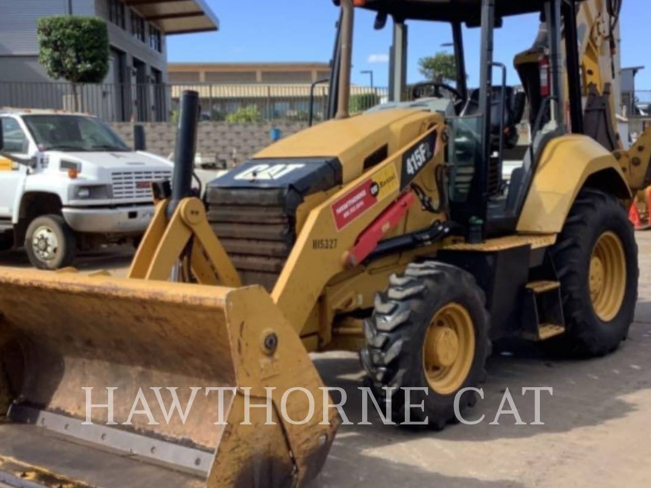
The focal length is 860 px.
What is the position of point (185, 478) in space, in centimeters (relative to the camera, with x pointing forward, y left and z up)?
(398, 65, -110)

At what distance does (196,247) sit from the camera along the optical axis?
15.4ft

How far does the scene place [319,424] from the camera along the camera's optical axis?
3.85m

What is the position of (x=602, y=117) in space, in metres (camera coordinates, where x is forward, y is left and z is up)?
(7.68, -2.46, 1.13)

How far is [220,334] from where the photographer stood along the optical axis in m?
3.88

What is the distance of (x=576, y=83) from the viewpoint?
6.99 metres

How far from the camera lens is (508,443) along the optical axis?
186 inches

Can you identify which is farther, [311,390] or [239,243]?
[239,243]

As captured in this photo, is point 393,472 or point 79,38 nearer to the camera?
point 393,472

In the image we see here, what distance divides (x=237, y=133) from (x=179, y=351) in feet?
58.7

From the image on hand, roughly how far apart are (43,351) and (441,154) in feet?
9.17

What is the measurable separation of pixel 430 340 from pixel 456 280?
1.22ft

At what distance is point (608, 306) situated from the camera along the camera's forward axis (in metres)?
6.87

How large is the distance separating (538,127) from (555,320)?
4.81 feet

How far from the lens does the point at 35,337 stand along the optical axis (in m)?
4.89

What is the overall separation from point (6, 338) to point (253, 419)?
2.04 m

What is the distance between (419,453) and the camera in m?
4.56

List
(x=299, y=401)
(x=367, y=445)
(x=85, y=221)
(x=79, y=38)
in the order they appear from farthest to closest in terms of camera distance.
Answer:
(x=79, y=38) → (x=85, y=221) → (x=367, y=445) → (x=299, y=401)

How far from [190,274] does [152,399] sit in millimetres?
735

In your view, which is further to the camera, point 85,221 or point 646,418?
point 85,221

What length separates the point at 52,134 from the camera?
12046 millimetres

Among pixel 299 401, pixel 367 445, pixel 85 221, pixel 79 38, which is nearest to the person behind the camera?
pixel 299 401

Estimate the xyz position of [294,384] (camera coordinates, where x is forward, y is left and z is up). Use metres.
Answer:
(3.77, 0.14, -0.62)
